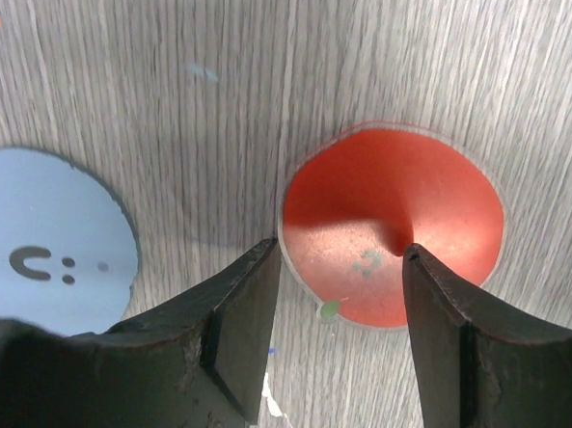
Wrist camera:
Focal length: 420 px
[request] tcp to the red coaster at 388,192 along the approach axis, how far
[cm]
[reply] Around 1.2 cm to go.
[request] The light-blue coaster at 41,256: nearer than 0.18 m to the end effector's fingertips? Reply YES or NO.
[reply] YES
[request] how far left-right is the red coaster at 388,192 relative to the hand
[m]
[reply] Estimate: 0.017 m right.
